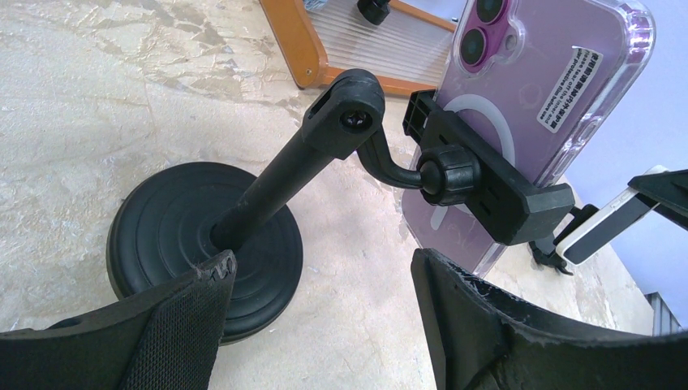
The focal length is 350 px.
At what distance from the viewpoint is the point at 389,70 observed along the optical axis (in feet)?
1.47

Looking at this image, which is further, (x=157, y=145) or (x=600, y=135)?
(x=600, y=135)

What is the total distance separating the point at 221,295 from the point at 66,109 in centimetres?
16.0

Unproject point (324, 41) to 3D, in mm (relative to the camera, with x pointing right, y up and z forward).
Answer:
(-28, 174, 386)

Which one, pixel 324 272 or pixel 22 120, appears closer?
pixel 22 120

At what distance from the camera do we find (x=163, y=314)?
0.09 meters

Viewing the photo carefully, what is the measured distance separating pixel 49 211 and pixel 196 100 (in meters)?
0.12

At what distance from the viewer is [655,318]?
0.66 meters

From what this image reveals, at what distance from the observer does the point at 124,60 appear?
0.24m

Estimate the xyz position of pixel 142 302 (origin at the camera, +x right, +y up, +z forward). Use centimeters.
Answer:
(-5.3, -2.7, 8.9)

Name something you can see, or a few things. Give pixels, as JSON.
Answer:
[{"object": "clear case", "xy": [561, 73]}]

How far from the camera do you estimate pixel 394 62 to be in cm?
47.0

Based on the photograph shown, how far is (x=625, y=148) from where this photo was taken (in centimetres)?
69.2

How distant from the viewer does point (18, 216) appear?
0.17 metres

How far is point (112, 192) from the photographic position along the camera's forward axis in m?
0.19

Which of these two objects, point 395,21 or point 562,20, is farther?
point 395,21

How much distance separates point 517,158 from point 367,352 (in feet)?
0.57
